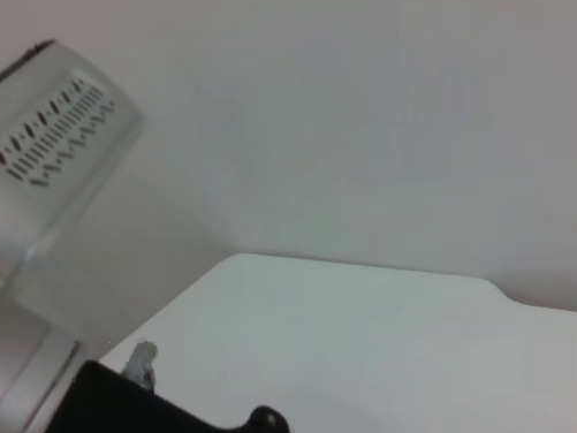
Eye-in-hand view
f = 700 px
Q: Depth to the spot at (x=234, y=197), please. In metres, please. Digits only.
A: 0.769
Q: Depth to the spot at (x=506, y=260), please. In metres, please. Digits only.
A: 0.535
Q: Depth to the spot at (x=519, y=401), please. In metres, please. Digits only.
A: 0.435
